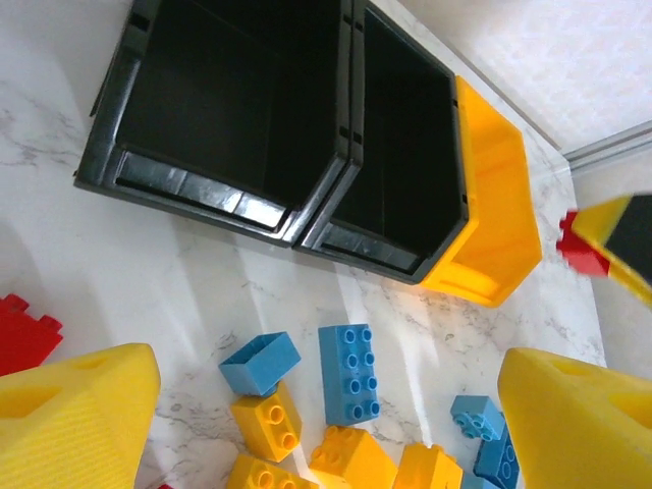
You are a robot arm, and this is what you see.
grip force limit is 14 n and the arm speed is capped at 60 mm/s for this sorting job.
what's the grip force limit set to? 14 n
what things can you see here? there are black and yellow bins, some blue, yellow and red toy bricks, and yellow gripper fingers on a marbled surface.
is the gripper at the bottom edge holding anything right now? no, its fingers are open with nothing gripped between them.
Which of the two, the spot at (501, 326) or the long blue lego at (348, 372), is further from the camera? the spot at (501, 326)
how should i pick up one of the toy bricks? grip it gently by its flat opposite sides
